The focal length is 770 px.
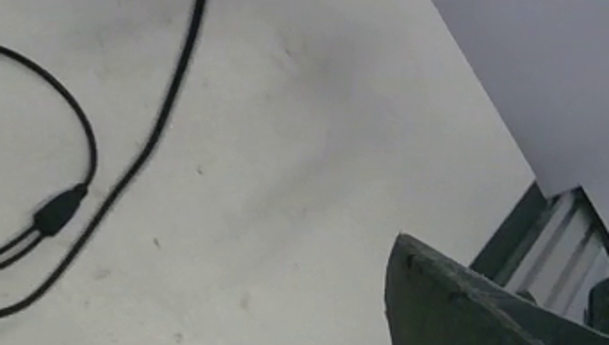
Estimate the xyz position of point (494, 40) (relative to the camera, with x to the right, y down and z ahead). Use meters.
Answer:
(0.192, -0.137, 0.832)

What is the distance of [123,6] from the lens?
1.522ft

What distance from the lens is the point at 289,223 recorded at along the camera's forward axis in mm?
502

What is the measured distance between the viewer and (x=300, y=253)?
0.499 m

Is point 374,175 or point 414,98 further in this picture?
point 414,98

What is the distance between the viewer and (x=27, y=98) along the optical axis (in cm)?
38.7

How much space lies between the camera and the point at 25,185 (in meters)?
0.367

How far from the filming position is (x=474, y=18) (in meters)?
0.834

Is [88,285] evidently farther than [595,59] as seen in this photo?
No

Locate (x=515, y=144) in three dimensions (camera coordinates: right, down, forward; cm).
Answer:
(20.2, -2.7, 79.4)

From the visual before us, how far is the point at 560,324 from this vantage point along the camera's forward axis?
0.344ft

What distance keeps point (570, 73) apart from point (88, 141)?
0.559 metres

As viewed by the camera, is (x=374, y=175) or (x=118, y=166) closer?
(x=118, y=166)

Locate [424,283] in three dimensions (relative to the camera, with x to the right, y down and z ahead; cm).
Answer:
(1.8, 1.8, 12.7)

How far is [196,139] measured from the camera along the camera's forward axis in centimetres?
46.9

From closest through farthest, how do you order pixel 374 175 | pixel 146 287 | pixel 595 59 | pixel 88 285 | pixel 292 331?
pixel 88 285 → pixel 146 287 → pixel 292 331 → pixel 374 175 → pixel 595 59

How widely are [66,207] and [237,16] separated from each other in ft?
0.732

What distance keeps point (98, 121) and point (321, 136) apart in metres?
0.193

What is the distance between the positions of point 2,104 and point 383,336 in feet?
0.968

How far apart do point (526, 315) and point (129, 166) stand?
34.1cm

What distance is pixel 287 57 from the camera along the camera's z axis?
22.44 inches

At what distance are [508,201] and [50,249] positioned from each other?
0.484 m

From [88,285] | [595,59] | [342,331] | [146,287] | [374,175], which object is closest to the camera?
[88,285]
